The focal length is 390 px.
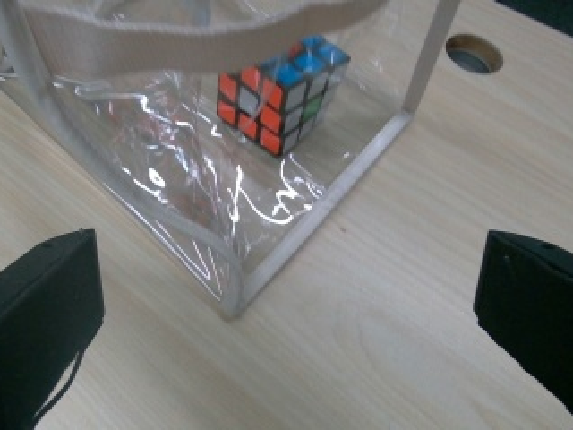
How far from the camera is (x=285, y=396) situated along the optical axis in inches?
7.79

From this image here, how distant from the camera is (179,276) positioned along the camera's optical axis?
21.8 centimetres

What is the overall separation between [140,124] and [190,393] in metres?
0.176

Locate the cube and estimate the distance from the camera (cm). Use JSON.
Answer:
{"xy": [280, 92], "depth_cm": 21.9}

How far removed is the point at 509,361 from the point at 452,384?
0.038 meters

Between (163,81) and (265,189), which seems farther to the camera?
(163,81)

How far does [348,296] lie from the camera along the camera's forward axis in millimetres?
228

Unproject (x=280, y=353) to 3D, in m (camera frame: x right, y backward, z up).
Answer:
(-0.004, -0.207, -0.074)

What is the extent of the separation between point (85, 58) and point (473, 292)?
0.770 feet

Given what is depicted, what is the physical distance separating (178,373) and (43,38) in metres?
0.159

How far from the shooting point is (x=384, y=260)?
24.2 cm

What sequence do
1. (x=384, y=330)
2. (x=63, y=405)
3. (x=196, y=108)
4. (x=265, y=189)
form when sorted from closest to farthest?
(x=63, y=405), (x=384, y=330), (x=265, y=189), (x=196, y=108)

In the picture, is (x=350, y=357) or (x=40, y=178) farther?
(x=40, y=178)

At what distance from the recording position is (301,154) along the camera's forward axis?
27.0 centimetres

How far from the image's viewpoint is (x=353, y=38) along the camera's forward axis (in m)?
0.336

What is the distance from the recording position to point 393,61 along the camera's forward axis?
328mm

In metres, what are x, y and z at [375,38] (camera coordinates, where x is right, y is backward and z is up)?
(0.075, -0.340, 0.151)

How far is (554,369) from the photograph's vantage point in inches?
2.98
